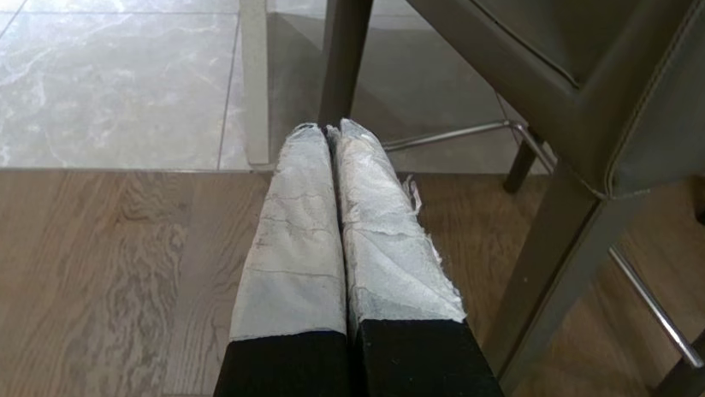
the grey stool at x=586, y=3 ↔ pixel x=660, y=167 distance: 0.142 metres
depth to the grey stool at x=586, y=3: 0.404 metres
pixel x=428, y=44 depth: 1.405 metres
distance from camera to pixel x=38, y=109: 1.107 metres
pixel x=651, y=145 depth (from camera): 0.310 metres
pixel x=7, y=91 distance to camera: 1.128 metres
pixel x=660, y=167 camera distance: 0.328 metres
